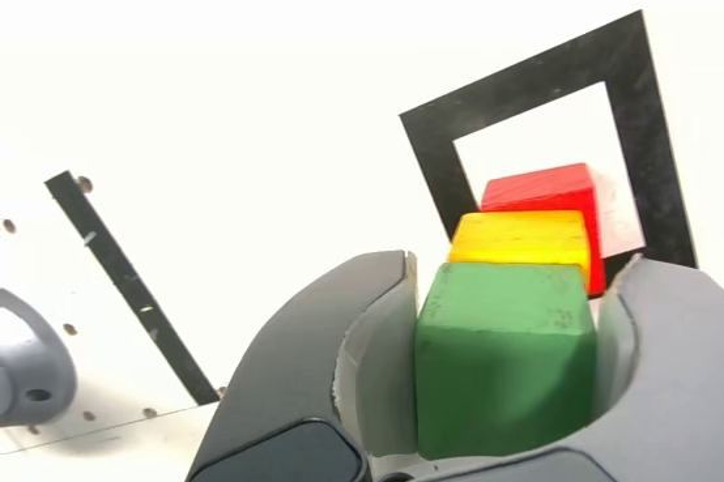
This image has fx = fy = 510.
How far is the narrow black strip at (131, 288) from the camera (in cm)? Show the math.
Actual size: about 14.8 cm
Opposite edges: (56, 176), (208, 403)
Size in pixels = sqrt((208 - 56)^2 + (403 - 176)^2) = 273 px
Distance from the camera = focal length * actual size / size in pixels = 510 * 14.8 / 273 = 27.6 cm
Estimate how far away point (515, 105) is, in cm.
20.1
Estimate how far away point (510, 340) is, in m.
0.105
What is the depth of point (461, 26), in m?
0.193
